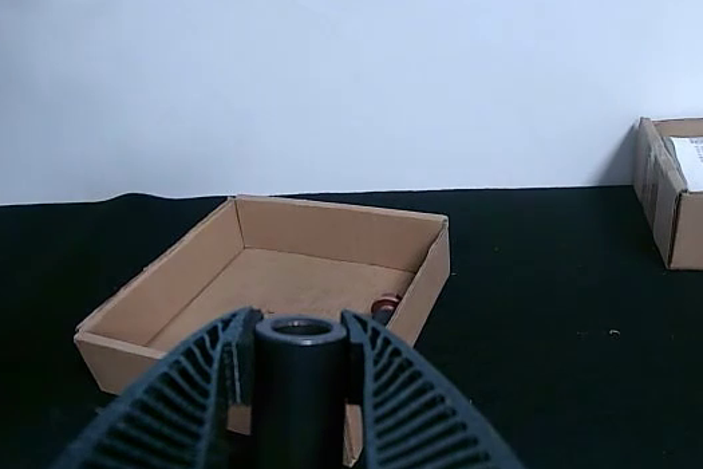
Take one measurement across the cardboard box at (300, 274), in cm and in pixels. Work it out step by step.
Real size ≈ 20.3 cm
Opposite edges: (99, 307), (448, 250)
Apparent size = √((448 - 99)² + (307 - 250)²) = 354 px
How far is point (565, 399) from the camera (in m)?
0.284
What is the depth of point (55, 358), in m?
0.371
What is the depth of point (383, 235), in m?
0.385
